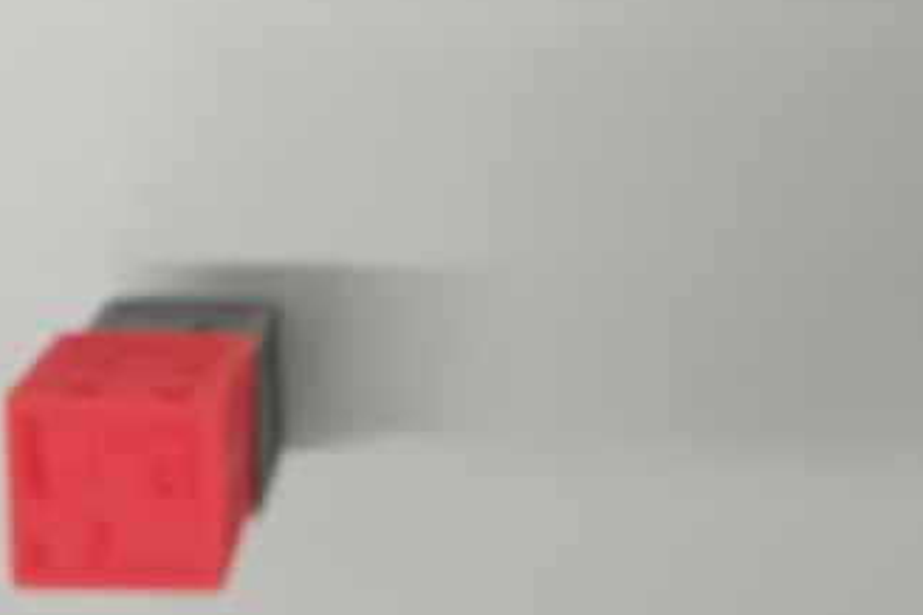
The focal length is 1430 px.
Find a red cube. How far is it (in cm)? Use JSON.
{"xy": [134, 421], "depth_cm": 36.5}
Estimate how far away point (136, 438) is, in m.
0.367
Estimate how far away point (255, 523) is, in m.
0.484
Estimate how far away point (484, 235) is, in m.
0.461
